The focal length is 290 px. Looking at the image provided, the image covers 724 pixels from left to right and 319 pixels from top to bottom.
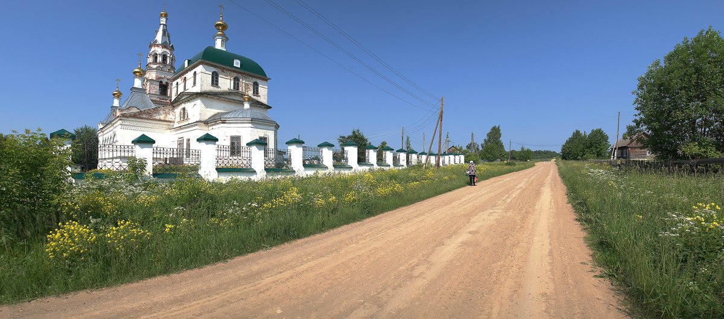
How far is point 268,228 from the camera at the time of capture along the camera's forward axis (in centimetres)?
528

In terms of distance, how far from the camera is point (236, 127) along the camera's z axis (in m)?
21.5

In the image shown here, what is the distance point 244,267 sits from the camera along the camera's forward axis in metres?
3.99

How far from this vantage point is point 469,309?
2.84 metres

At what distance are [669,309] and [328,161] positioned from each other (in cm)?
1341

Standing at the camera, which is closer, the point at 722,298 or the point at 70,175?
the point at 722,298

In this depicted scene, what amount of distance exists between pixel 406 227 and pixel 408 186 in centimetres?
538

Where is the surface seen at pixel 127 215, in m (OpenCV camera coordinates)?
(-4.22, 1.01, 5.22)

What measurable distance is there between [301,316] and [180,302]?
4.46ft

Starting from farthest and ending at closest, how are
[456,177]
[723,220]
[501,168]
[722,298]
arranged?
[501,168], [456,177], [723,220], [722,298]

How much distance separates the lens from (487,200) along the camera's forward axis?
9531 millimetres

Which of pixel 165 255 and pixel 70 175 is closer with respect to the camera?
pixel 165 255

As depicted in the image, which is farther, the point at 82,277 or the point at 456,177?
the point at 456,177

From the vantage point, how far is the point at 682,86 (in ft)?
41.2

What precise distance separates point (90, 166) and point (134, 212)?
9.41 metres

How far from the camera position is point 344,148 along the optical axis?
1712cm

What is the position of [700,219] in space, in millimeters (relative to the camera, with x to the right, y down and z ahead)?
(4030, 708, 3457)

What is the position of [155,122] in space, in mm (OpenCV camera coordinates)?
(-18241, -3275, 25609)

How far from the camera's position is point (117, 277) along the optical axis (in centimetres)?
359

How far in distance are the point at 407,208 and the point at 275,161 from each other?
27.4ft

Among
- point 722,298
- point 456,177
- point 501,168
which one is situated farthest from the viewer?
point 501,168

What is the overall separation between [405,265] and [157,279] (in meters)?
3.16

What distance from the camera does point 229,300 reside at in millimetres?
3074
